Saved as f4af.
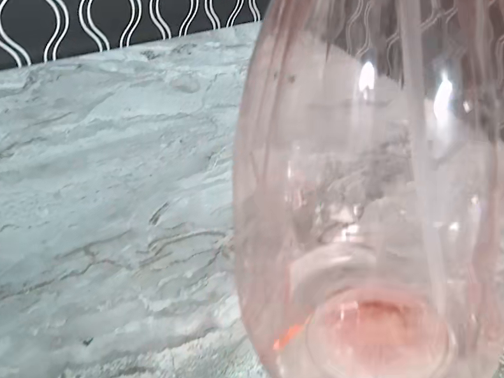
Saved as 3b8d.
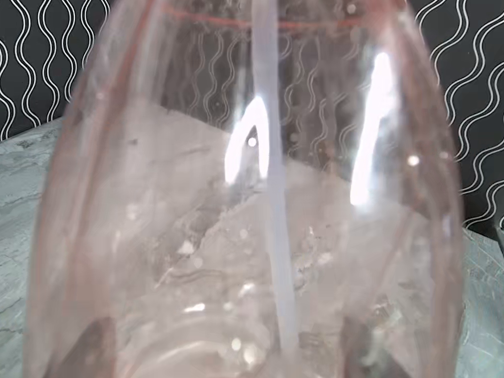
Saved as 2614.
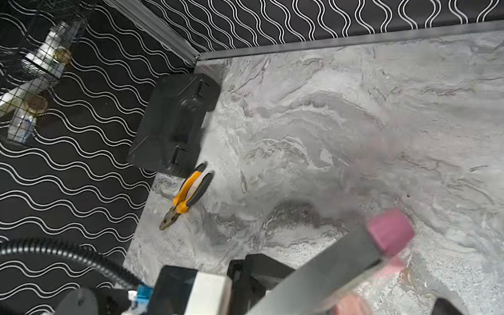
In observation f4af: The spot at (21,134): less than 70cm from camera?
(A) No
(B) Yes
B
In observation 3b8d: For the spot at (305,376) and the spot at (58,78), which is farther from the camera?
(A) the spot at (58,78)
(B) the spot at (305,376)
A
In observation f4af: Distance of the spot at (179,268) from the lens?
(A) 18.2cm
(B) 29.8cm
B
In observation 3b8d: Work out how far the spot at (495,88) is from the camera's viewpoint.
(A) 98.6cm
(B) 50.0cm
B
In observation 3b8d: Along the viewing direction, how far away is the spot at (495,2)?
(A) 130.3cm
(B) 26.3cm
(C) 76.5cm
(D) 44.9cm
D
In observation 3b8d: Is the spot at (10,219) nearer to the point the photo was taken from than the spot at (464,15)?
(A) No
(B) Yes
B
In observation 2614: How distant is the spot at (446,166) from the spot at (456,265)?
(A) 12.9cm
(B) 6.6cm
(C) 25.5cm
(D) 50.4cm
A
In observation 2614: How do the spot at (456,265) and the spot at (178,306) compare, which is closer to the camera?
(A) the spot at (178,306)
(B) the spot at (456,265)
A
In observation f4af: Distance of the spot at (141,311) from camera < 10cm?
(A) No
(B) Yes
A
